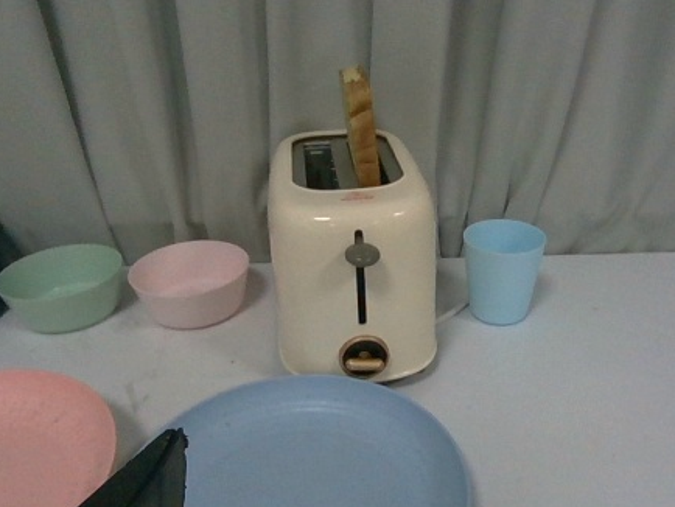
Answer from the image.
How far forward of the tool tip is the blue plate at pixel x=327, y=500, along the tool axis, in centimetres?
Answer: Estimated 21.2 cm.
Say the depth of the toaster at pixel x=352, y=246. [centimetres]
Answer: I'd say 43.2 cm.
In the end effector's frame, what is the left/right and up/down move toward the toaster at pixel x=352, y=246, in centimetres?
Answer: The alignment correction needed for the toaster at pixel x=352, y=246 in the gripper frame is 1.8 cm to the left and 11.8 cm down.
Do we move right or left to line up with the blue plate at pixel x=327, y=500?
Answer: I'd say left.
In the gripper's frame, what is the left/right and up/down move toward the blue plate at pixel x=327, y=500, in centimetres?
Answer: Move 3.3 cm to the left and 25.5 cm down.
